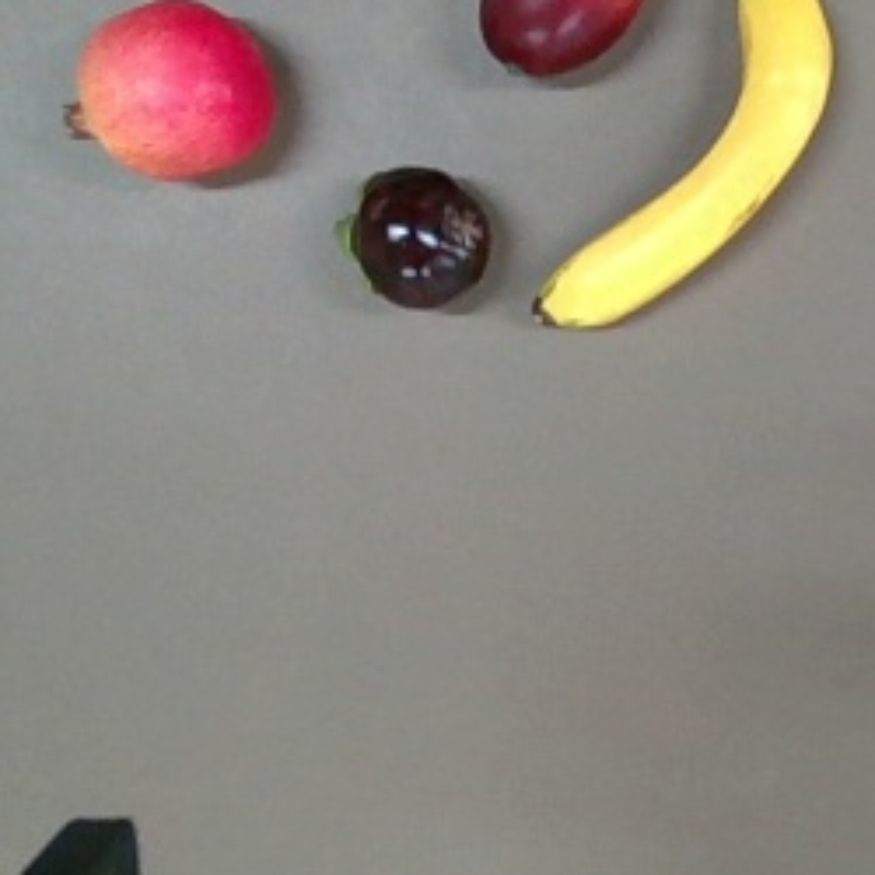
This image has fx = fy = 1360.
Q1. Does the small dark round fruit at <414, 236> measure narrower than 2.4 cm?
A1. No

Q2. Which way along the image's horizontal axis does the small dark round fruit at <414, 236> need to go to meet the banana at <638, 260>? Reply with left or right.
A2. right

